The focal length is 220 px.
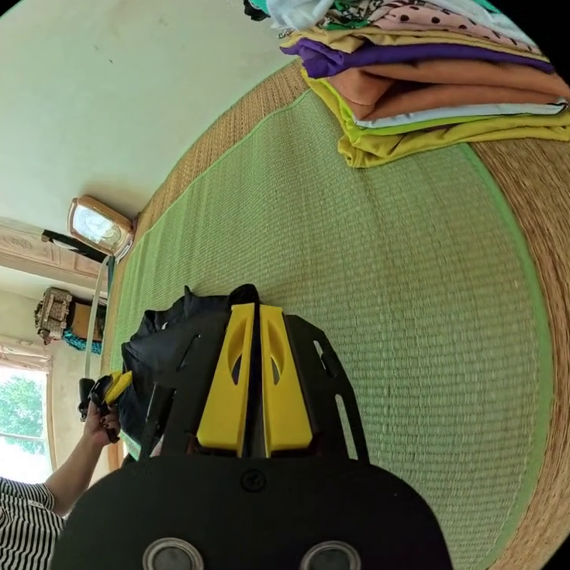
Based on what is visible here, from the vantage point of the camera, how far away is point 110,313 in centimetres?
98.3

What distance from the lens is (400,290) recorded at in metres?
0.194

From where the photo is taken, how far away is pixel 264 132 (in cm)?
41.7

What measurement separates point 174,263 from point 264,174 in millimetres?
329

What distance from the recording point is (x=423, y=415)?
14.5 cm

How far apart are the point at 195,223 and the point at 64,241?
1.400 metres

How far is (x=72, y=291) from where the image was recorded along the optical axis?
172.6cm

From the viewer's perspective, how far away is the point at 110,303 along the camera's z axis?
1.036 m

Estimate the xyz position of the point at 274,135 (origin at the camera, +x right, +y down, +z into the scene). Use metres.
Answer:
(-0.009, -0.301, 0.385)

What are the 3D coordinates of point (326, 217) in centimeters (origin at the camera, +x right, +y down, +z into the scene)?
(5.3, -8.4, 26.6)

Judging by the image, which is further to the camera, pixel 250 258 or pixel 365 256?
pixel 250 258

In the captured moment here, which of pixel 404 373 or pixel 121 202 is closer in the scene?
pixel 404 373

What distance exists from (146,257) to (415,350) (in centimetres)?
85.3

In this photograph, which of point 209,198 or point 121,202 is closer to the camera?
point 209,198

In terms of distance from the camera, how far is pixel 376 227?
0.735 ft

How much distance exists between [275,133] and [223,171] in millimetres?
168

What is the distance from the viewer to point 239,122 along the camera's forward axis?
0.528 metres

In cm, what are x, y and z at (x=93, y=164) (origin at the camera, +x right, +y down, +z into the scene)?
(-80.2, -58.3, 63.4)

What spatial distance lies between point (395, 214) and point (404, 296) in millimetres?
88

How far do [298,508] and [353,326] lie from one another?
18.8 cm

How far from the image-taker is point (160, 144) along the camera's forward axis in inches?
26.77

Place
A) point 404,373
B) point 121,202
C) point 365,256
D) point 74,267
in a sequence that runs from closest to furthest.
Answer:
point 404,373, point 365,256, point 121,202, point 74,267

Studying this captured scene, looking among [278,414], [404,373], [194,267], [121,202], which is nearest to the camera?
[278,414]
